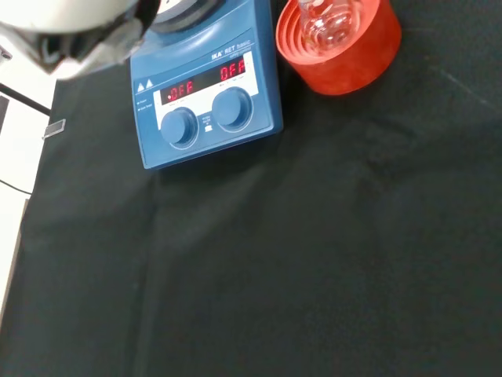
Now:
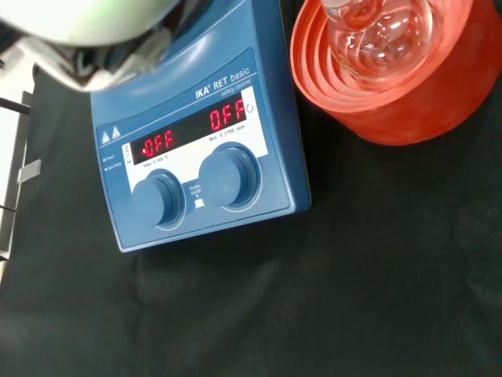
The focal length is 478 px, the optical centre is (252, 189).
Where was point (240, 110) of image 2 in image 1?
[241, 66]
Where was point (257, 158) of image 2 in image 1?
[251, 96]
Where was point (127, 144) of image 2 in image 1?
[157, 91]
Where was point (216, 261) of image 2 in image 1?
[214, 172]
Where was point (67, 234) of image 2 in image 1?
[90, 169]
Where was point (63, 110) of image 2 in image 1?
[87, 81]
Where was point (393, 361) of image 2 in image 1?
[325, 210]
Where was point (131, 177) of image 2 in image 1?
[158, 114]
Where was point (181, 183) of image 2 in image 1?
[196, 115]
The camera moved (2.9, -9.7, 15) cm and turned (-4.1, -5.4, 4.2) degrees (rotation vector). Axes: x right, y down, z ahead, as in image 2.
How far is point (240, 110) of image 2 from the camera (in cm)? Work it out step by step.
Same point in image 1: (241, 66)
Lens distortion: small
Without the rotation = (241, 66) rotated by (4.1, 5.4, -4.2) degrees = (276, 28)
Shift in y = 28 − 110 = -82 px
Pixels from centre = 28 − 189 = -161 px
Depth = (focal length × move down − pixels from centre × move ahead) / shift = (478 × (-9.7) − (-161) × 15) / (-82) = (-4636.6 − (-2415)) / (-82) = -2221.6 / (-82) = 27.1 cm
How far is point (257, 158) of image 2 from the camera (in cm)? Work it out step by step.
Same point in image 1: (251, 96)
Lens distortion: small
Without the rotation = (251, 96) rotated by (4.1, 5.4, -4.2) degrees = (288, 58)
Shift in y = 58 − 158 = -100 px
Pixels from centre = 58 − 189 = -131 px
Depth = (focal length × move down − pixels from centre × move ahead) / shift = (478 × (-9.7) − (-131) × 15) / (-100) = (-4636.6 − (-1965)) / (-100) = -2671.6 / (-100) = 26.7 cm
